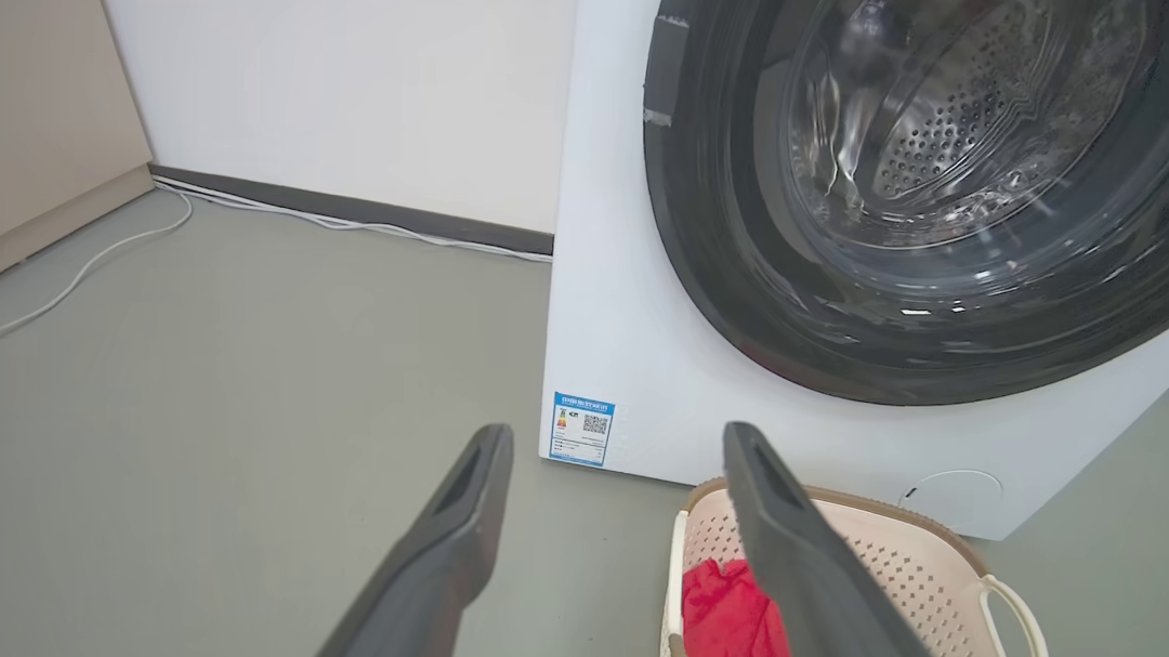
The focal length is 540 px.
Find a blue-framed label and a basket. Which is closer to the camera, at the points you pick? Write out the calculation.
Blue-framed label: pixel (581, 418), depth ≈ 66.2 cm
Basket: pixel (933, 575), depth ≈ 54.4 cm
Comparison: 54.4 < 66.2
Answer: basket
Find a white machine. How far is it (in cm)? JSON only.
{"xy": [937, 313], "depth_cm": 49.4}
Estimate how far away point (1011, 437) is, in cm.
58.2
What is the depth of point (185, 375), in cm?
76.1
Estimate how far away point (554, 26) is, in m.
0.91
